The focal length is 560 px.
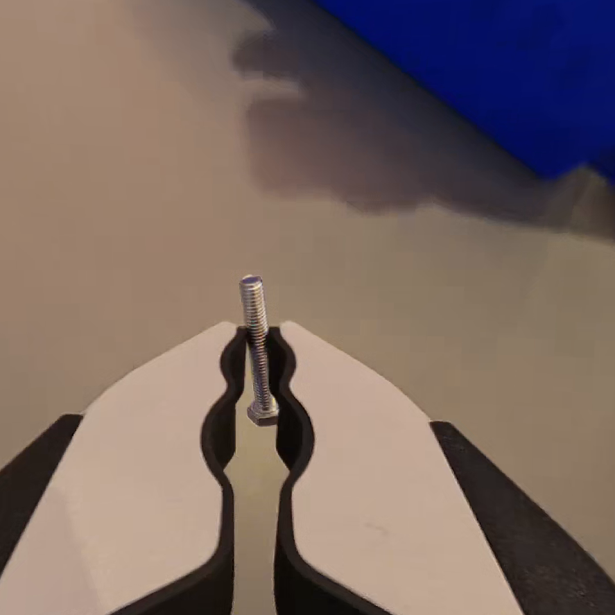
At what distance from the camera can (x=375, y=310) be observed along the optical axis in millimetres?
270

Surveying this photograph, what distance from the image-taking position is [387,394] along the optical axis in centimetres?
10.3

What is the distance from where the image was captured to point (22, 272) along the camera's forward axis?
22.2 cm

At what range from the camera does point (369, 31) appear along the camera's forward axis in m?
0.307

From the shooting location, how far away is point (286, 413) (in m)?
0.099

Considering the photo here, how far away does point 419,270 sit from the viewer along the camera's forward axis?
0.284 metres

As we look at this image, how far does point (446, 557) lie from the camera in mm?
71

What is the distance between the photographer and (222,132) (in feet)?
0.891

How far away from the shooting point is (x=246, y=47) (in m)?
0.290
